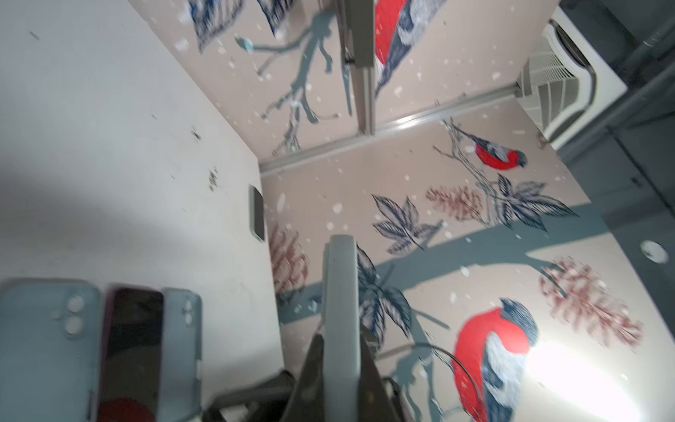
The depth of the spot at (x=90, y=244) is 10 in.
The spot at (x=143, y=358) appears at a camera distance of 11 in.
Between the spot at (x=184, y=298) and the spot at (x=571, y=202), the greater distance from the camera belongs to the spot at (x=571, y=202).
